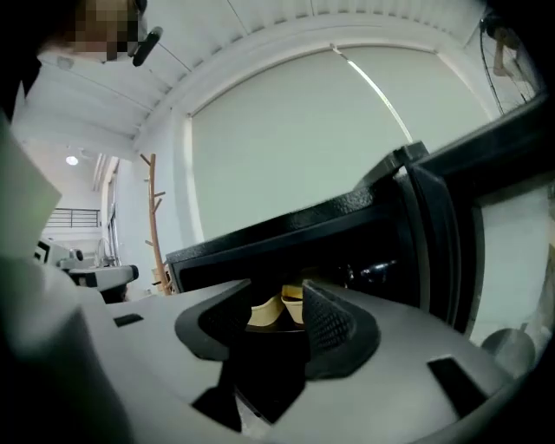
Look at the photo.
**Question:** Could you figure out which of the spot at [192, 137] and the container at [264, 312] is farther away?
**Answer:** The spot at [192, 137] is the farther one.

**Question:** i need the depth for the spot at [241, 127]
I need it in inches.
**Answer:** Somewhere near 35.6 in.

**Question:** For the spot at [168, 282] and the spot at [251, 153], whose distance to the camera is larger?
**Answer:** It would be the spot at [251, 153].

